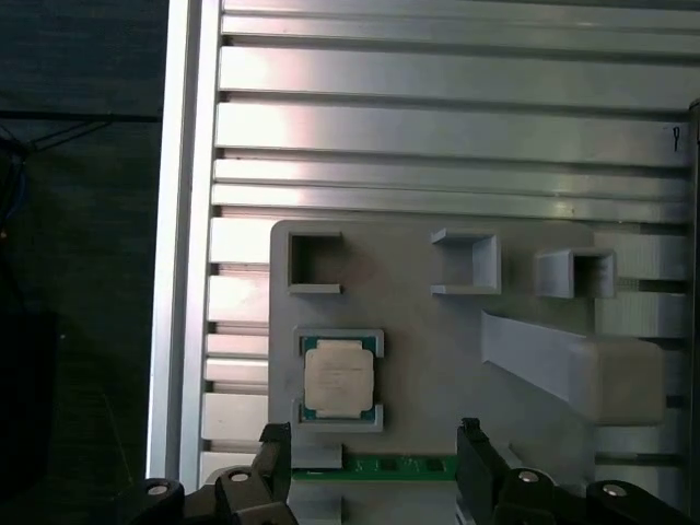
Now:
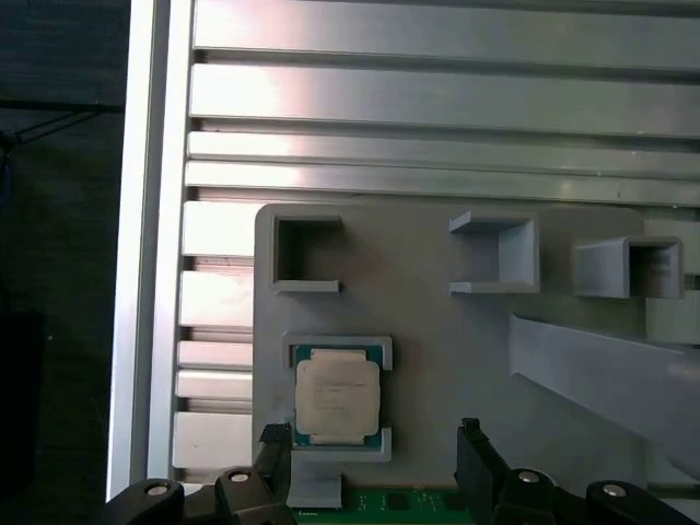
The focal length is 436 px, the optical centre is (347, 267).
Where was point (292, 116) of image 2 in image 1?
[302, 146]
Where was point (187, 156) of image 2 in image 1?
[213, 180]
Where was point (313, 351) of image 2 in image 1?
[319, 342]
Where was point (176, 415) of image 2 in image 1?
[205, 395]
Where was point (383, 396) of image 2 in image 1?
[376, 379]
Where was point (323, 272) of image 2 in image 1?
[326, 277]
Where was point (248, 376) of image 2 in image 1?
[264, 363]
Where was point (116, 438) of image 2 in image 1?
[154, 414]
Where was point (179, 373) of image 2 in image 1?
[207, 360]
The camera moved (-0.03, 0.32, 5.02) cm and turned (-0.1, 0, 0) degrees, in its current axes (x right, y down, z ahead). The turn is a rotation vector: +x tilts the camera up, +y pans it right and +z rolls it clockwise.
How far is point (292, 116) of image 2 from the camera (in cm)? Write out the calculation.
Same point in image 1: (302, 146)
Lens distortion: small
Corrected for the turn = (302, 146) rotated by (0.1, 0, 0) degrees = (302, 145)
Parallax in y = 145 - 116 = 29 px
Pixels from centre = 145 - 267 = -122 px
Depth = (focal length × move down - pixels from centre × move ahead) / parallax = (436 × 0.32 - (-122) × 5.02) / 29 = (139.52 - (-612.44)) / 29 = 751.96 / 29 = 25.9 cm
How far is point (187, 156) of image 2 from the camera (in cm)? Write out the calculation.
Same point in image 1: (213, 180)
Lens distortion: small
Corrected for the turn = (213, 180) rotated by (0.1, 0, 0) degrees = (213, 179)
Parallax in x = 213 - 187 = 26 px
Pixels from centre = 213 - 347 = -134 px
Depth = (focal length × move right - pixels from centre × move ahead) / parallax = (436 × (-0.03) - (-134) × 5.02) / 26 = (-13.08 - (-672.68)) / 26 = 659.6 / 26 = 25.4 cm
